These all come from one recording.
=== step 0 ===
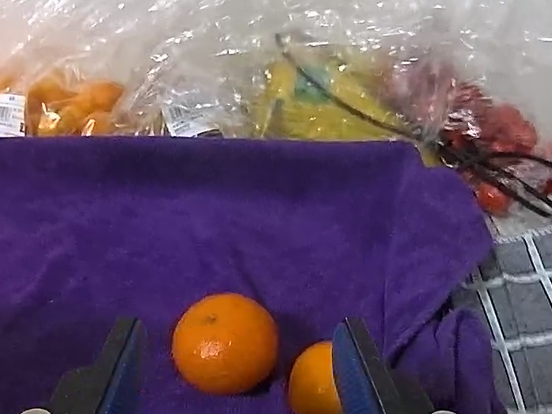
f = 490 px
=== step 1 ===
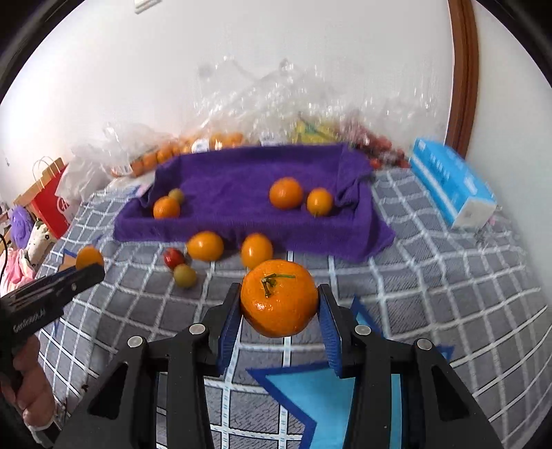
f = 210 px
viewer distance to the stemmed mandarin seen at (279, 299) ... 0.095 m.
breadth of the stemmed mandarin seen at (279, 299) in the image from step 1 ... 0.039 m.
